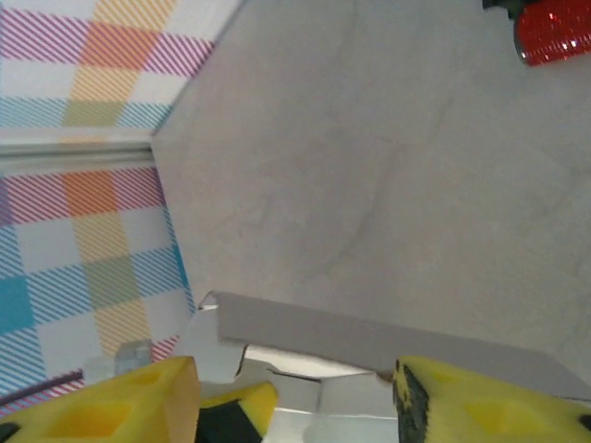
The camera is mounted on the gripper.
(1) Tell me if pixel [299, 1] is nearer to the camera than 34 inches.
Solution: Yep
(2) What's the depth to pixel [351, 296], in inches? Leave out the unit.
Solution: 17.8
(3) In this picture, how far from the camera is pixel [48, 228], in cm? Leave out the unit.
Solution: 70.8
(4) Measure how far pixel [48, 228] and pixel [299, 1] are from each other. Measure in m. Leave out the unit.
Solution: 0.570
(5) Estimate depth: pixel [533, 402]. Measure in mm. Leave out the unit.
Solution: 68
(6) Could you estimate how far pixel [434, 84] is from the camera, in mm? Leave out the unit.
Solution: 342
